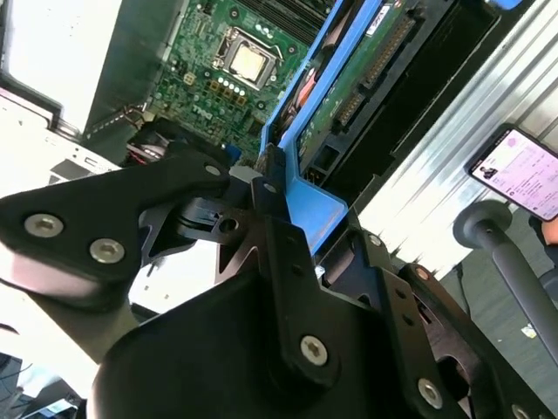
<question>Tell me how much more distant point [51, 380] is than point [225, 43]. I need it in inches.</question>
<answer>~63.0 inches</answer>
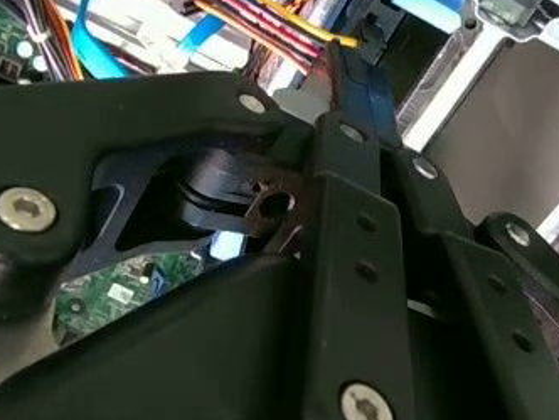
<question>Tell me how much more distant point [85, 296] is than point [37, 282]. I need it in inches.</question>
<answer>~13.1 inches</answer>
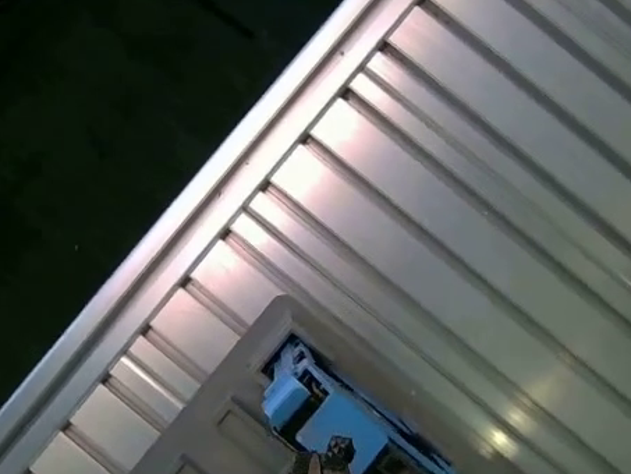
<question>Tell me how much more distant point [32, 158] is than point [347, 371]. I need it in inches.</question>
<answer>~31.7 inches</answer>
